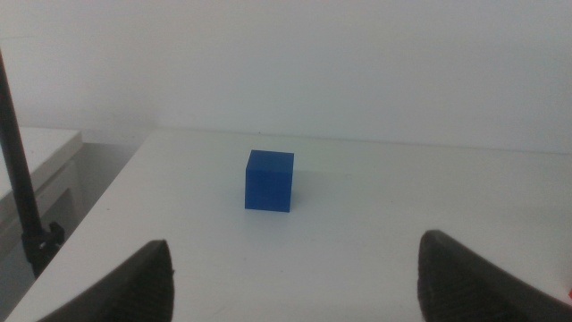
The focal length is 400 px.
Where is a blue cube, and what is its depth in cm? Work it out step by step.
Location: (269, 180)
Edges: (266, 211), (270, 151)
Size in the image = √((270 − 266)² + (211 − 151)²) = 60 px
Actual size ≈ 6.9 cm
Distance from the camera = focal length × actual size / size in the image = 400 × 6.9 / 60 = 46.0 cm
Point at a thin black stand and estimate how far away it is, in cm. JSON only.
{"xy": [22, 197], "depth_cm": 43.7}
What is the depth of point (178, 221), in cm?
43.5
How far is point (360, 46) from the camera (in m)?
0.578
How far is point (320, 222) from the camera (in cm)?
44.7
